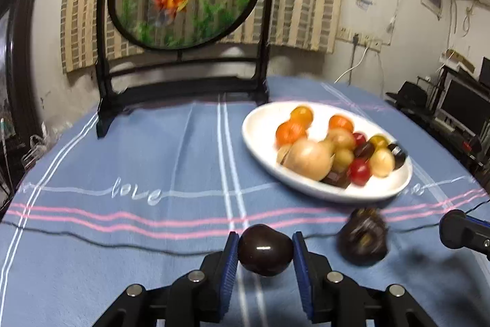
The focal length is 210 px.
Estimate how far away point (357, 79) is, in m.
1.074
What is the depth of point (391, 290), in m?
0.063
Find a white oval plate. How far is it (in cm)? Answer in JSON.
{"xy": [261, 134], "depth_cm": 30.8}
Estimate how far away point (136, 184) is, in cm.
21.4
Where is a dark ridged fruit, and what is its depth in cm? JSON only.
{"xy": [363, 241], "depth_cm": 16.1}
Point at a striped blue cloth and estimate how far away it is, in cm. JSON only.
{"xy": [128, 158], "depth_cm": 25.1}
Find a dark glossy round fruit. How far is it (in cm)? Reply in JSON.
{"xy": [265, 255], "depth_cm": 10.7}
